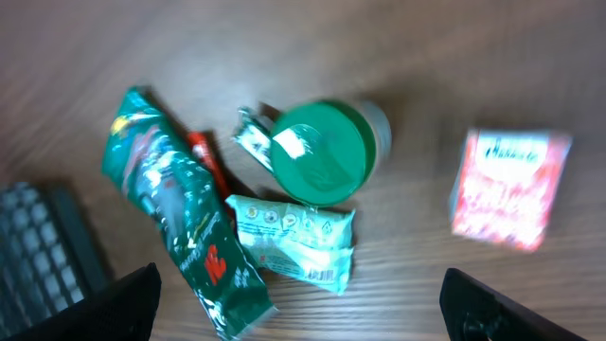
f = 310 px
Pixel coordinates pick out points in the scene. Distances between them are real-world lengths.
Q: Point <494, 302> from point <404, 169>, distance? Tell me briefly.
A: The Euclidean distance from point <494, 302> to point <404, 169> measures 188 millimeters.
Q: Could you work out the distance between point <315, 210> and point <553, 279>? Use a full sentence.
A: Measured point to point, point <315, 210> and point <553, 279> are 186 millimeters apart.
Q: point <494, 302> vs point <553, 279>, which is further away
Use a full sentence.
A: Of point <494, 302> and point <553, 279>, the one with the larger depth is point <553, 279>.
